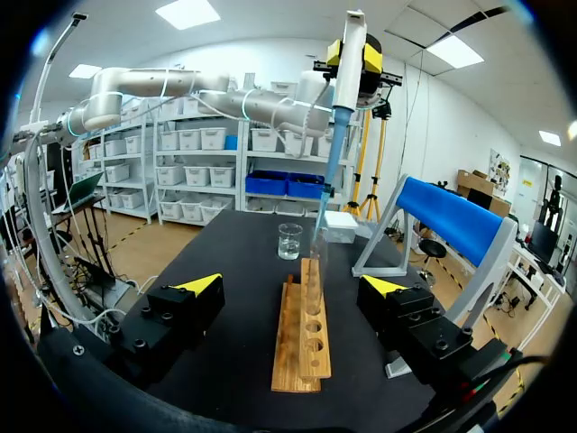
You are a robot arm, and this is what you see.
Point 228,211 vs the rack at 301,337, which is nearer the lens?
The rack at 301,337.
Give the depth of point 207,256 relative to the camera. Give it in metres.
0.470 m.
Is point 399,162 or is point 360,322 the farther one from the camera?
Point 399,162.
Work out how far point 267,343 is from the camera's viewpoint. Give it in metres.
0.258 m.
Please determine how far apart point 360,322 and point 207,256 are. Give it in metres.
0.406 m.
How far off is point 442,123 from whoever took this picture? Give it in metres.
2.052 m.
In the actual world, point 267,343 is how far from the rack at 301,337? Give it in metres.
0.102 m.
